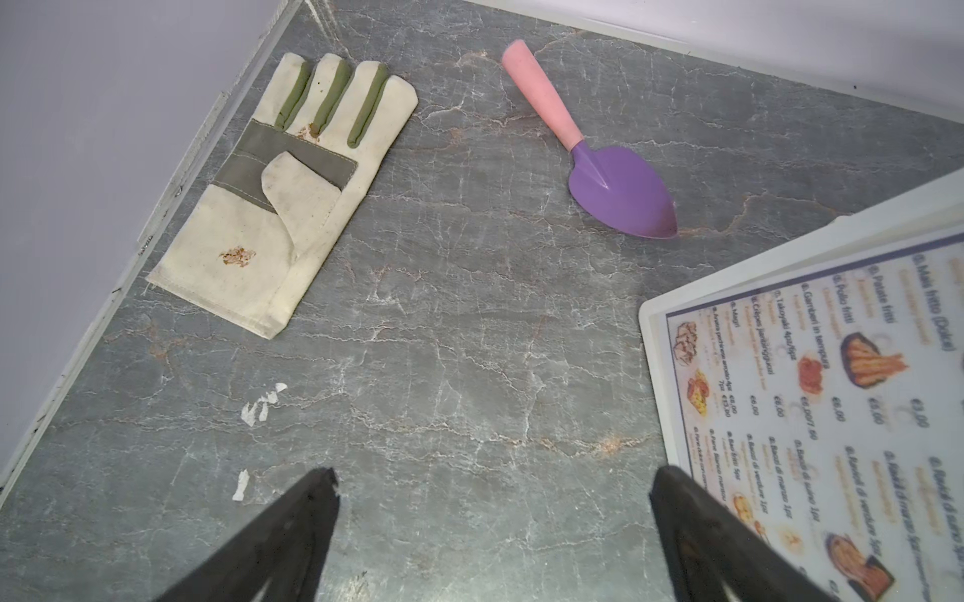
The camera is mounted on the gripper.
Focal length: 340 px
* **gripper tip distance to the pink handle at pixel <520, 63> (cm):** 32
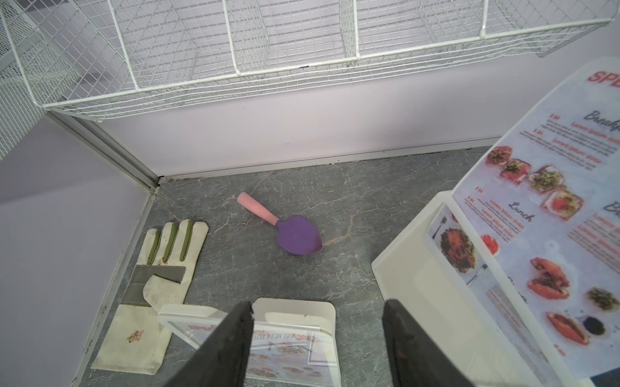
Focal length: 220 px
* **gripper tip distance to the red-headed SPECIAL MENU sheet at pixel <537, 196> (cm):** 18
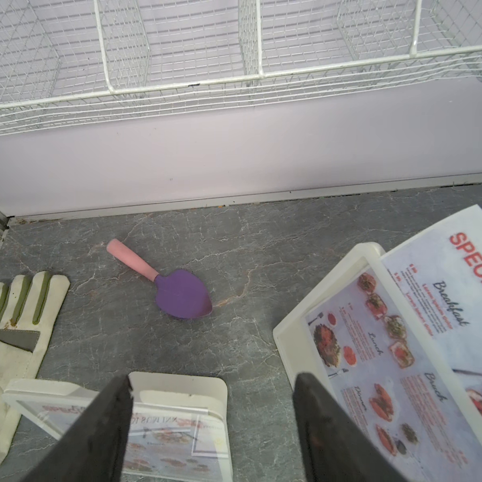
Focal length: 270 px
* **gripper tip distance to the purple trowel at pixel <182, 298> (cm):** 35
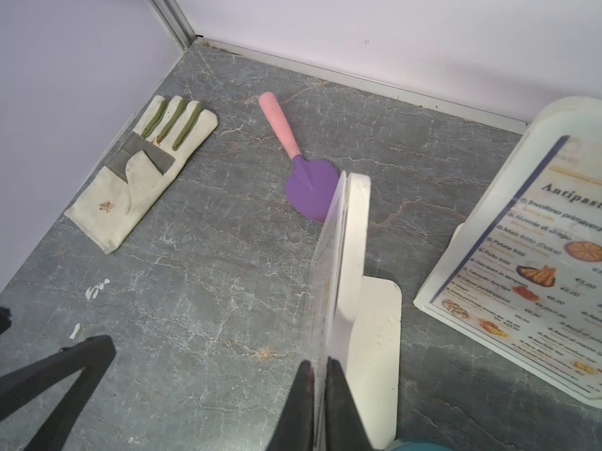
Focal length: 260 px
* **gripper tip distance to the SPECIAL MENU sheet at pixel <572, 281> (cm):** 16
